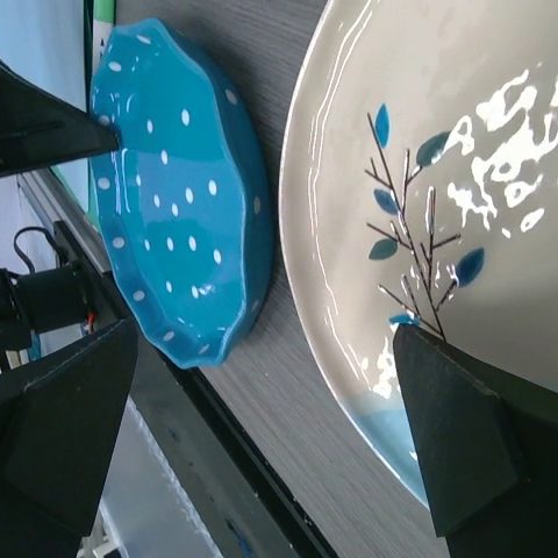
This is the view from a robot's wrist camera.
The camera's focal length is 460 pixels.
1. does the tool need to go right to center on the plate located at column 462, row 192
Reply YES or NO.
YES.
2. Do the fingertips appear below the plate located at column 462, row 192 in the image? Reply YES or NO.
YES.
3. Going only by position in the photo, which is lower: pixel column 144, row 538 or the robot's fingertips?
Pixel column 144, row 538.
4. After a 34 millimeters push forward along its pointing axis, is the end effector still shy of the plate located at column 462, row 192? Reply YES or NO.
NO.
